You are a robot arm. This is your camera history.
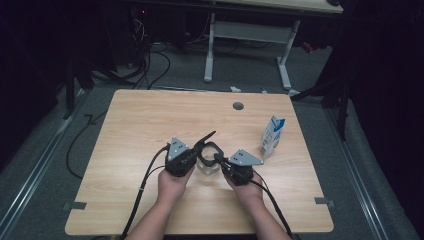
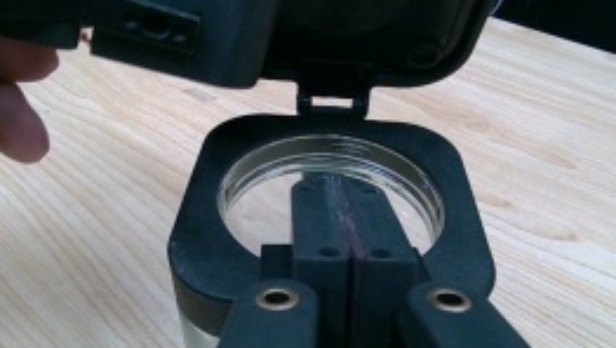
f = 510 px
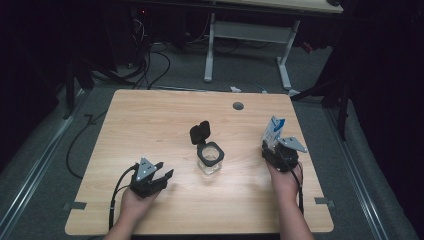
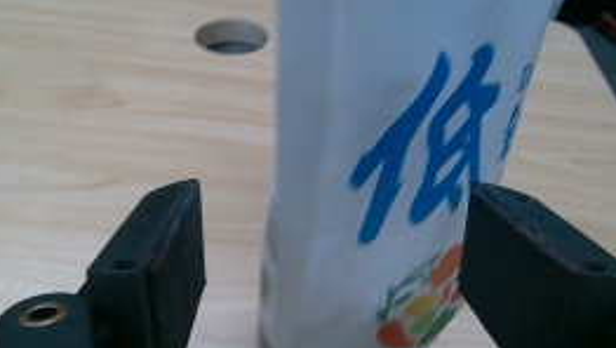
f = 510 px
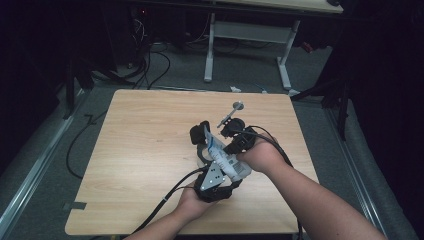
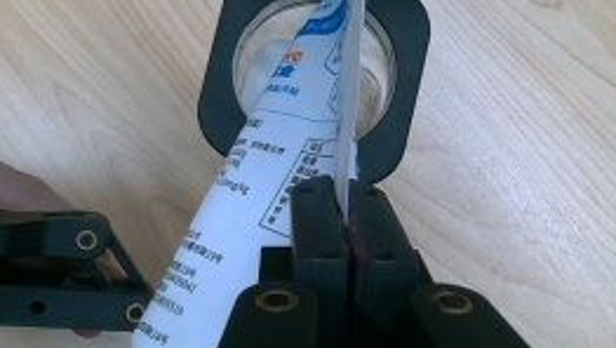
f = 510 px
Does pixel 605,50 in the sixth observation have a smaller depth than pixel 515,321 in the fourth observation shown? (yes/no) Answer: No.
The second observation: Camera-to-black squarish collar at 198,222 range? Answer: Roughly 118 millimeters.
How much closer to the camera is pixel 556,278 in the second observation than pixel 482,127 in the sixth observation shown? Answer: 43 millimeters.
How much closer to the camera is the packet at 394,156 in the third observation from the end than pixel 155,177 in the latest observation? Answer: 159 millimeters.
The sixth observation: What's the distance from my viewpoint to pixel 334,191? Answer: Roughly 114 millimeters.
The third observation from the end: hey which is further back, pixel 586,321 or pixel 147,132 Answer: Pixel 147,132.
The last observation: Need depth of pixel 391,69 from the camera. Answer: Roughly 183 millimeters.
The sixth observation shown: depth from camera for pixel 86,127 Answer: Roughly 254 millimeters.
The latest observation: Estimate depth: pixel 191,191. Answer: Roughly 254 millimeters.
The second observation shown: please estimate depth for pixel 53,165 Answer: Roughly 265 millimeters.
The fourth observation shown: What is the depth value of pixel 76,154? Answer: Roughly 249 millimeters.
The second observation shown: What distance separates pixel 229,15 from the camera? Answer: Roughly 113 millimeters.
